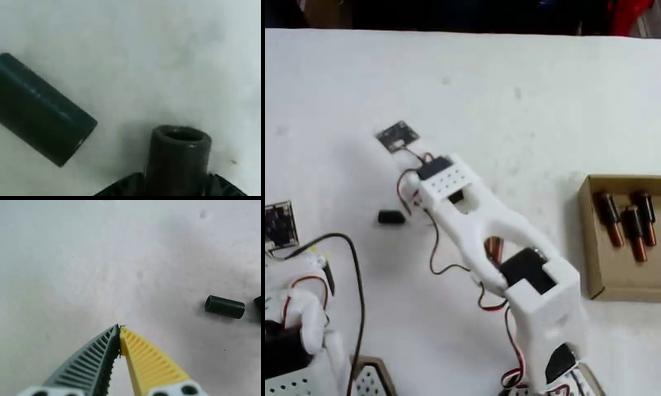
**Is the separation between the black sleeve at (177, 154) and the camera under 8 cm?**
no

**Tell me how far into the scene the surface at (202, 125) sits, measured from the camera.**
12.0 cm

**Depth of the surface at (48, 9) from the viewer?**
11.7 cm

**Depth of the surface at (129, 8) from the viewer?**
11.4 cm

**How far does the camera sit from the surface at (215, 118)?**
11.9 cm

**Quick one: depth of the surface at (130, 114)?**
12.2 cm

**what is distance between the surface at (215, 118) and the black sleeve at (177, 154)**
1.7 cm

